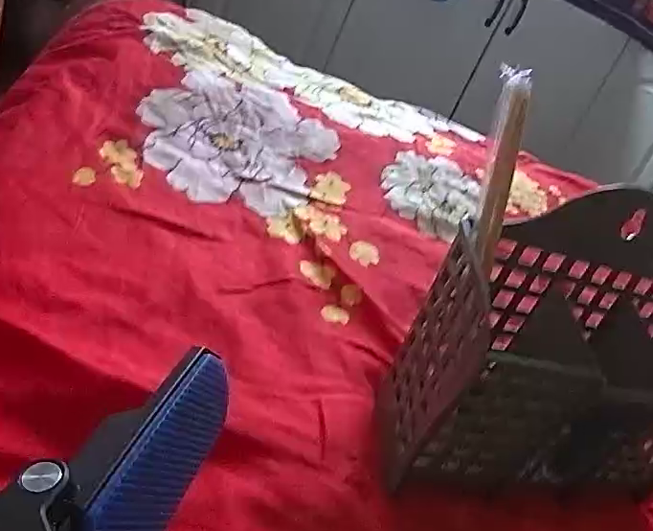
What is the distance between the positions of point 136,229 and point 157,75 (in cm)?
18.2

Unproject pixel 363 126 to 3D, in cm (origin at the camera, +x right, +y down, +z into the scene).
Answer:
(3.2, -12.7, 53.1)

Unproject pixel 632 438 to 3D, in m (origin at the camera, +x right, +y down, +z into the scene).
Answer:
(0.152, 0.094, 0.267)

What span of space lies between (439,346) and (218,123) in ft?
0.944

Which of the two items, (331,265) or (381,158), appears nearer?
(331,265)

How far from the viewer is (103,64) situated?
0.447 m

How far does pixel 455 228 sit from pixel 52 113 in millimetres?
327

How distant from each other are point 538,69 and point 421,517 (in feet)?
5.295

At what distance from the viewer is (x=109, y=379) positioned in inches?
10.21

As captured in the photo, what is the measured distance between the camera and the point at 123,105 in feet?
1.422

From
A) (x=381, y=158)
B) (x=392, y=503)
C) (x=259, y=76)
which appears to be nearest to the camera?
(x=392, y=503)

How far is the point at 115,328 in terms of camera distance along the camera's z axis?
0.289 metres

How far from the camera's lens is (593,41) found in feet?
5.059

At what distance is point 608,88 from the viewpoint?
5.292ft

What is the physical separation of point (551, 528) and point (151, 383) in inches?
8.53

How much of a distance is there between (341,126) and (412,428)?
1.026ft

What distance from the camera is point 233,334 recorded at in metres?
0.319

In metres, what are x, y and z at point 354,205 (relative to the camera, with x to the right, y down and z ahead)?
(0.022, -0.046, 0.452)

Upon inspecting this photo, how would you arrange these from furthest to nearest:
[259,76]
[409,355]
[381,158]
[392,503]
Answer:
[259,76], [381,158], [409,355], [392,503]

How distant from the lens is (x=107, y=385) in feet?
0.844

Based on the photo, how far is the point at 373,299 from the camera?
1.256ft

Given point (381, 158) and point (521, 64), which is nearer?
point (381, 158)
